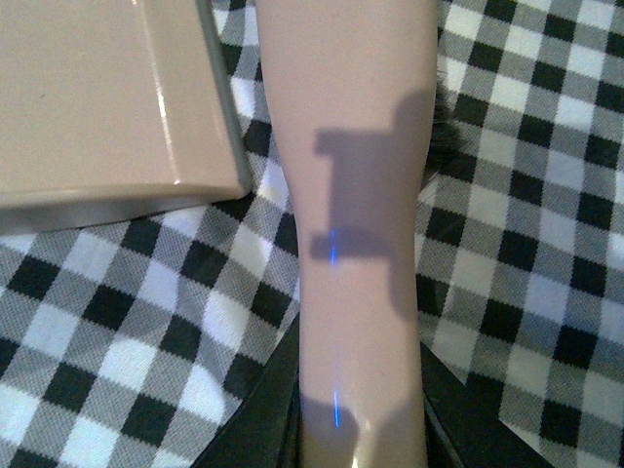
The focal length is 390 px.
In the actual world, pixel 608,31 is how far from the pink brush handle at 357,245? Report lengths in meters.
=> 0.140 metres
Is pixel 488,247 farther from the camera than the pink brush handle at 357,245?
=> Yes
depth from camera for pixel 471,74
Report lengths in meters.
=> 0.132 metres
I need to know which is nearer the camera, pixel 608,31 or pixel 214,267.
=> Pixel 214,267
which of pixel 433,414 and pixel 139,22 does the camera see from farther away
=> Pixel 139,22
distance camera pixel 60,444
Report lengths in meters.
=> 0.102 metres
